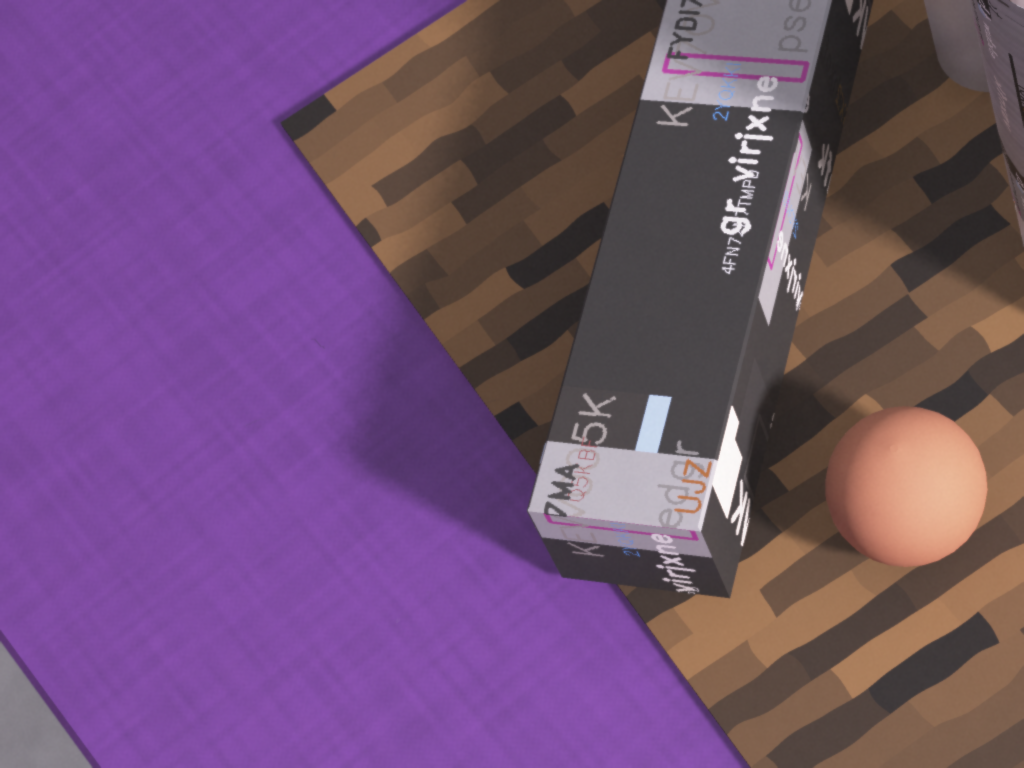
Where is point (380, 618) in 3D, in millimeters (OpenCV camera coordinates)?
(-34, 61, 858)

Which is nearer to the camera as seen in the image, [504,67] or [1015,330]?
[1015,330]

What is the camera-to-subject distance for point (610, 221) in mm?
851

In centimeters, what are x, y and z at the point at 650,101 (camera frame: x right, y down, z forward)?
(3.7, -7.5, 86.6)

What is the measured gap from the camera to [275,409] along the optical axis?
898 mm

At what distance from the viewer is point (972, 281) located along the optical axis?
2.824 ft

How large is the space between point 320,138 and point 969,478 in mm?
235

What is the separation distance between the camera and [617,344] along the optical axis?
2.728 ft

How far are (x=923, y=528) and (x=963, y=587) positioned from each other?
30 mm

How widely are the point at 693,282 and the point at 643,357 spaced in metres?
0.024

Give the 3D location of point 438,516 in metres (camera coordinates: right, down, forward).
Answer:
(-0.019, 0.035, 0.869)

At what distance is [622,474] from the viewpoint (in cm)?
81.2

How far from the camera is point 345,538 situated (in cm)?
87.2

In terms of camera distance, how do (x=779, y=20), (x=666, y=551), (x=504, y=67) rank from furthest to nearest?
(x=504, y=67) → (x=779, y=20) → (x=666, y=551)

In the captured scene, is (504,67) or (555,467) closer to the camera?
(555,467)

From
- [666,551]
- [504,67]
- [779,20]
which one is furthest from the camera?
[504,67]

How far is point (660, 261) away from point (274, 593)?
136 mm

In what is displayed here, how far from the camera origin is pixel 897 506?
2.606ft

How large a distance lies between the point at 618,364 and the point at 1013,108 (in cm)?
12.6

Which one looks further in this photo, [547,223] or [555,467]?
[547,223]

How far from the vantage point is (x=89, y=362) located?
922 mm

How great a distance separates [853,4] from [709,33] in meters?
0.046

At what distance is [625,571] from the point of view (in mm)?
833
